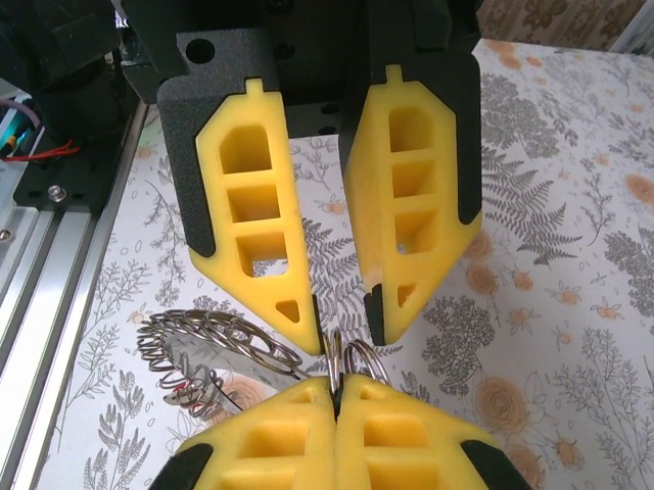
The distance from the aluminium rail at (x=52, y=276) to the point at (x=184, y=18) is 11.7 inches.
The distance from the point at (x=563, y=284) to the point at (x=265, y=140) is 14.2 inches.
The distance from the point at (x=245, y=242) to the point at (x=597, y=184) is 18.7 inches.
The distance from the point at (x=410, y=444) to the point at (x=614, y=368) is 13.4 inches.
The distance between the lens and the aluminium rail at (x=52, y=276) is 12.1 inches.
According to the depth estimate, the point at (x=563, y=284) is 14.3 inches from the camera.
